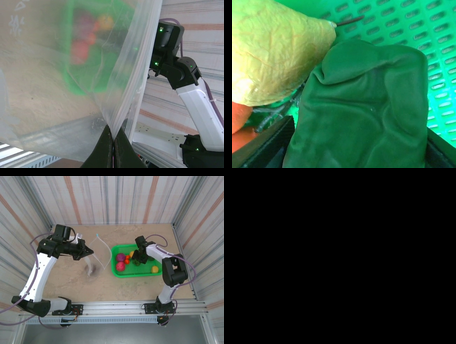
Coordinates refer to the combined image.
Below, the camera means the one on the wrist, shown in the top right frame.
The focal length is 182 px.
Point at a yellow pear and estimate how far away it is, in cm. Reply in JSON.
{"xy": [262, 48], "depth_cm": 7.7}
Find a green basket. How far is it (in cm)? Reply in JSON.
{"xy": [442, 25], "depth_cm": 10.0}
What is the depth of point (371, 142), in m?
0.07
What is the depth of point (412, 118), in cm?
7.3
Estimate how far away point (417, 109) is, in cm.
7.3
